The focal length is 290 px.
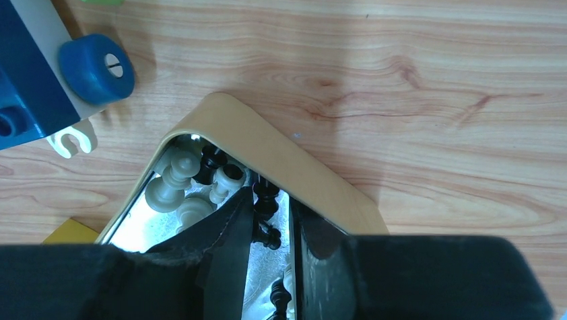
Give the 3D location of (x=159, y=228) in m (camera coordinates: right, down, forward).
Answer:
(-0.073, 0.041, 0.170)

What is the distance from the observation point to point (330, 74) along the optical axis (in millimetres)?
131

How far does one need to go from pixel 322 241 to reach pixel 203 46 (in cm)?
9.8

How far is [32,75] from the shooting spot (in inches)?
3.80

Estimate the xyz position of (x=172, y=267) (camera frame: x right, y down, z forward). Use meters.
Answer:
(-0.017, 0.017, 0.044)

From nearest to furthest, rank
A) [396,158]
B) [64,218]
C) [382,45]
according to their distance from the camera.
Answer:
[382,45]
[396,158]
[64,218]

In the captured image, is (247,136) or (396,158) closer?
(247,136)

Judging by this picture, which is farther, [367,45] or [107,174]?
[107,174]

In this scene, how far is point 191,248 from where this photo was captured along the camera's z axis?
7.6 cm

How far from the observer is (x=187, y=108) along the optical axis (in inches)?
5.47

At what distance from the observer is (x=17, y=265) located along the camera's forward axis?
0.108 feet

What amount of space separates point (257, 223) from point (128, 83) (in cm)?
9.2

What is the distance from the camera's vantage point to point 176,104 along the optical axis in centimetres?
13.8

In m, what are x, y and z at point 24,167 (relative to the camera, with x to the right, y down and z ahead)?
(-0.141, 0.004, 0.155)

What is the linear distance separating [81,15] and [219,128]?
8.3 centimetres

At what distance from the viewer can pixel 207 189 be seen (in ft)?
0.50

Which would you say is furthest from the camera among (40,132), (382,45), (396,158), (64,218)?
(64,218)

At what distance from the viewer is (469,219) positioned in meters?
0.16

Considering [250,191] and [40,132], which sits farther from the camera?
[250,191]

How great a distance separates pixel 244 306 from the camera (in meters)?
0.19

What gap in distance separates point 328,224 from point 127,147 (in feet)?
0.37

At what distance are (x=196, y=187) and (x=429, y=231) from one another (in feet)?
0.44

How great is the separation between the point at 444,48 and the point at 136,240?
192 mm
